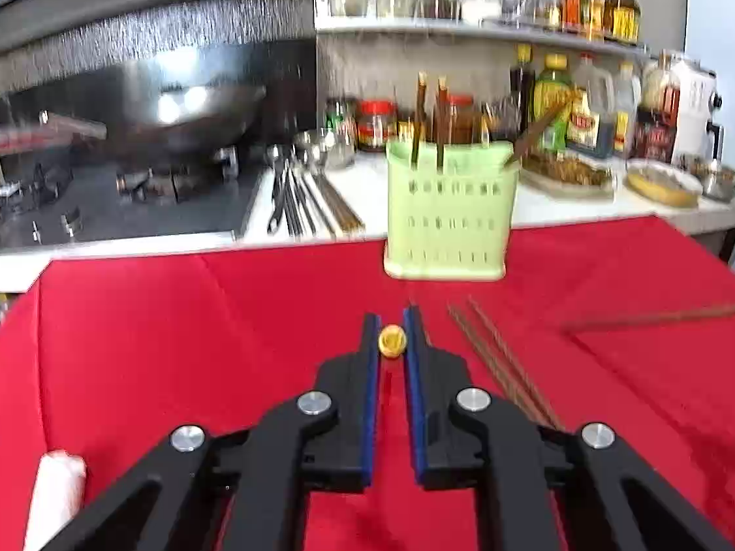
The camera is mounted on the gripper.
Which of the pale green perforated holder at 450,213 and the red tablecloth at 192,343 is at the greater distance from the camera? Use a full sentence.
Of the pale green perforated holder at 450,213 and the red tablecloth at 192,343, the one with the larger depth is the pale green perforated holder.
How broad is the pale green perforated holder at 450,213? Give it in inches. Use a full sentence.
The width of the pale green perforated holder at 450,213 is 5.3 inches.
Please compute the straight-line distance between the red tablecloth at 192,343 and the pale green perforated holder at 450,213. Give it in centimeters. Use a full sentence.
A straight line from the red tablecloth at 192,343 to the pale green perforated holder at 450,213 would be 29.1 centimeters long.
